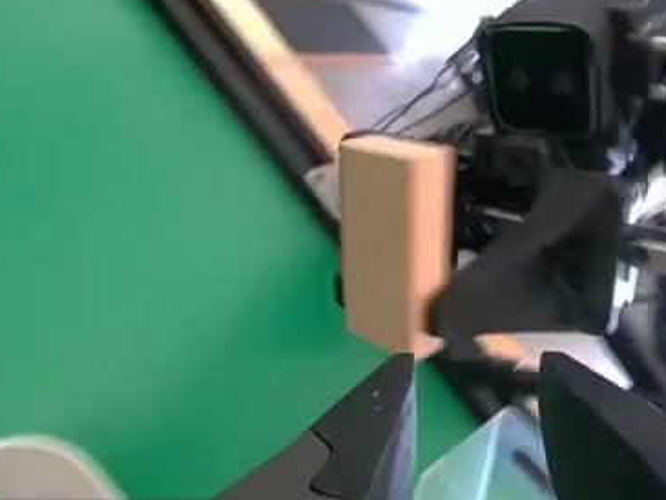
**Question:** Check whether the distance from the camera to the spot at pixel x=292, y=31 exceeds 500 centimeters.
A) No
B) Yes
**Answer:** A)

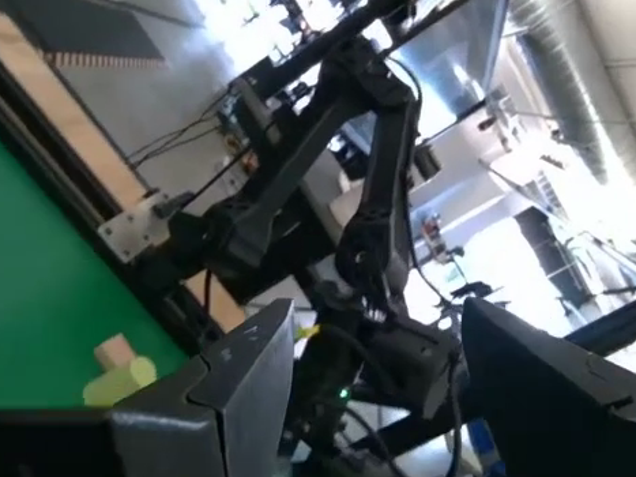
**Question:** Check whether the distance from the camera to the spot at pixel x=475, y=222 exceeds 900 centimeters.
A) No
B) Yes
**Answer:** A)

